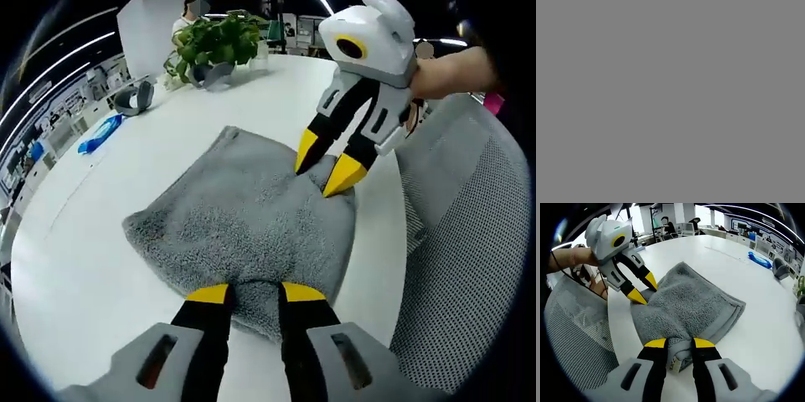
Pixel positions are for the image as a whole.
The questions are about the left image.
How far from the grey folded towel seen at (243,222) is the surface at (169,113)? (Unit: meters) 0.396m
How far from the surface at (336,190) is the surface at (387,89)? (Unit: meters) 0.109m
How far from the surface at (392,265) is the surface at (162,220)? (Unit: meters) 0.214m
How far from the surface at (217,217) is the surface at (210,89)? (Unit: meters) 0.495m
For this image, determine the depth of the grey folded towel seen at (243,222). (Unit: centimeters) 13.7cm
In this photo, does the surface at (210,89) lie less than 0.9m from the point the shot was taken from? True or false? true
